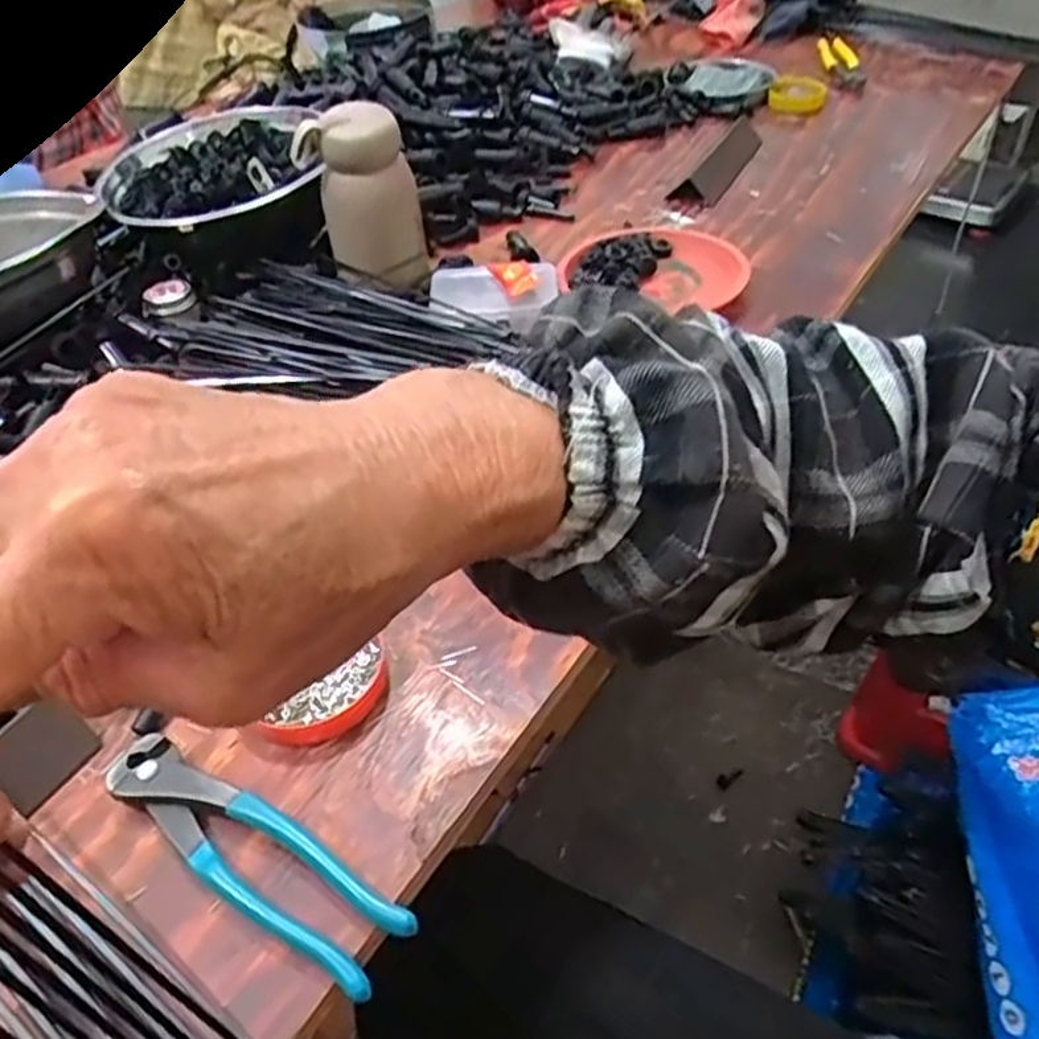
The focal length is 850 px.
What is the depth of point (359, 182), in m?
0.654
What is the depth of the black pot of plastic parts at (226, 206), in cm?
75.8
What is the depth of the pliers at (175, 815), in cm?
37.5
